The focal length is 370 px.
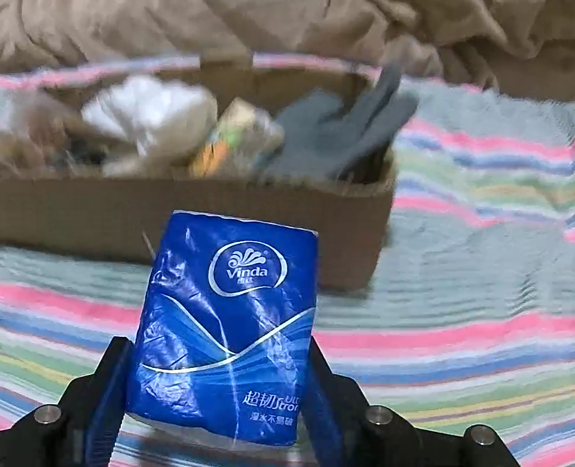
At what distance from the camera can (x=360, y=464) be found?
6.8cm

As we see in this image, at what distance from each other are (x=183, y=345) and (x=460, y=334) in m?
0.14

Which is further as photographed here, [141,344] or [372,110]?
[372,110]

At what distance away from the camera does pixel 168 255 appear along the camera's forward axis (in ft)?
0.39

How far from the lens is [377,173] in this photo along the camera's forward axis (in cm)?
15.7

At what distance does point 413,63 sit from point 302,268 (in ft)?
1.03

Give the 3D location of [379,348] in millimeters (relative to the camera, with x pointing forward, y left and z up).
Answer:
(171, -47, -55)

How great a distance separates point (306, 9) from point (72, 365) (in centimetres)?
34.4

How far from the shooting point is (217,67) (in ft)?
0.73

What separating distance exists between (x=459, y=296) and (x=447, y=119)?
0.576ft

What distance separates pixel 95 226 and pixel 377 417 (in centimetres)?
15.5

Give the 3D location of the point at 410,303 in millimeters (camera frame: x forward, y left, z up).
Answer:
(187, -67, -36)

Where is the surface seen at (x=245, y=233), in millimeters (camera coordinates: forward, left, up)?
(124, 14, 0)

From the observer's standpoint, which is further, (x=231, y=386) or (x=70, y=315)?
(x=70, y=315)

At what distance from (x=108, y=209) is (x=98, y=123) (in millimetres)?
87

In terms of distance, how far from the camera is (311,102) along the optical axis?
216 millimetres

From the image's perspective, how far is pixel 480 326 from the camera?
0.17 m

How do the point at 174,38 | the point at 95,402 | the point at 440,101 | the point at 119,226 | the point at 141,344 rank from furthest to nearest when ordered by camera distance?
the point at 174,38, the point at 440,101, the point at 119,226, the point at 141,344, the point at 95,402

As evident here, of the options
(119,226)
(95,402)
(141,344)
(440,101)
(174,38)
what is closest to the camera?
(95,402)

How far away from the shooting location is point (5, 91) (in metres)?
0.32

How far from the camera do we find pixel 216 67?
0.730 ft

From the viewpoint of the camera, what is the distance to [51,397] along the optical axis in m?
0.14

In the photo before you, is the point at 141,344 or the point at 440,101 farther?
the point at 440,101
